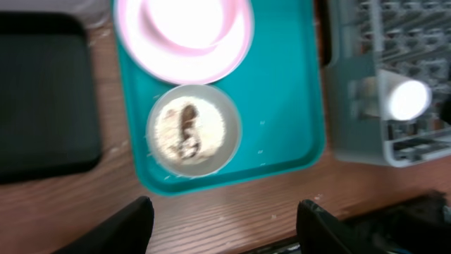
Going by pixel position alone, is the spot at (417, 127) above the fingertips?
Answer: Yes.
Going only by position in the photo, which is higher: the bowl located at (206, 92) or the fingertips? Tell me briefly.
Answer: In the photo, the bowl located at (206, 92) appears higher than the fingertips.
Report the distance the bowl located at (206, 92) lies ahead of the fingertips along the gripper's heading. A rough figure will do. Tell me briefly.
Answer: Around 233 mm to go.
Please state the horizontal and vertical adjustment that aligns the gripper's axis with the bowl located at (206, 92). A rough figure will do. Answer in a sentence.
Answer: Move 27 mm to the left and 24 mm down.
